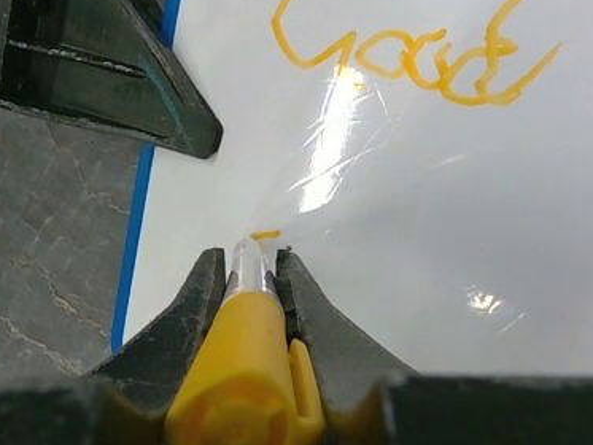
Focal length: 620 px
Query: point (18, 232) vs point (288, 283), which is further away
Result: point (18, 232)
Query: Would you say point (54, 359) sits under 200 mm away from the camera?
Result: no
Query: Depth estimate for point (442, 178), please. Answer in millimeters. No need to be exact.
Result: about 187 mm
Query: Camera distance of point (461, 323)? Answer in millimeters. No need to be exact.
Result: about 193 mm
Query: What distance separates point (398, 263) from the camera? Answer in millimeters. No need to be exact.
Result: about 198 mm
